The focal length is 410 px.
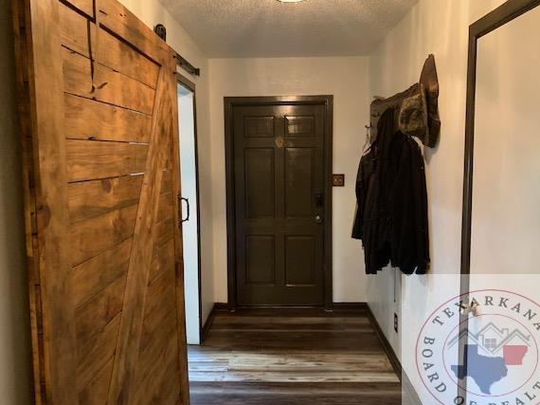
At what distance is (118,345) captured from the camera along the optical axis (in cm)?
153

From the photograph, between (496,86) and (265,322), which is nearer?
(496,86)

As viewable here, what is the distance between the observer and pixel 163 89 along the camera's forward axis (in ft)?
6.42

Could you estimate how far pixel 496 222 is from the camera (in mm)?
1509

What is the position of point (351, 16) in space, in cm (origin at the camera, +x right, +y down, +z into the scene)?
(52, -118, 263)

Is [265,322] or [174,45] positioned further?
[265,322]

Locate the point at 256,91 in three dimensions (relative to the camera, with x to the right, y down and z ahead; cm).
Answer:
(-12, -100, 373)

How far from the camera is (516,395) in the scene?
1.39m

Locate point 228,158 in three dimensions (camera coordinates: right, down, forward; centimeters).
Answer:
(-38, -40, 378)

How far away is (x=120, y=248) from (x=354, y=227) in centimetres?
181

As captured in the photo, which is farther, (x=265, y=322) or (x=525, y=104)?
(x=265, y=322)

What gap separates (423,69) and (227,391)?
7.35 ft

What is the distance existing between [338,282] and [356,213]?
1192 mm

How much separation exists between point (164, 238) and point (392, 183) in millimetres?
1286

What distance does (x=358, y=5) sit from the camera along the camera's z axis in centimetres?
244

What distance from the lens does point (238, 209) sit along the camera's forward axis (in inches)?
152

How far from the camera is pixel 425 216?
226 cm

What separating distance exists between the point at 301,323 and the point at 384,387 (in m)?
1.11

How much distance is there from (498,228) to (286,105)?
253 centimetres

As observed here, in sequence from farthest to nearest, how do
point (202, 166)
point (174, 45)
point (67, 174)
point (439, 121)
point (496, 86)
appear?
point (202, 166)
point (174, 45)
point (439, 121)
point (496, 86)
point (67, 174)

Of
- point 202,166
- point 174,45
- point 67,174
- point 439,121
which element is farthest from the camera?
point 202,166

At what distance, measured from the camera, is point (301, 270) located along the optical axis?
12.9 feet

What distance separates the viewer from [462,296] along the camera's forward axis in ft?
5.88
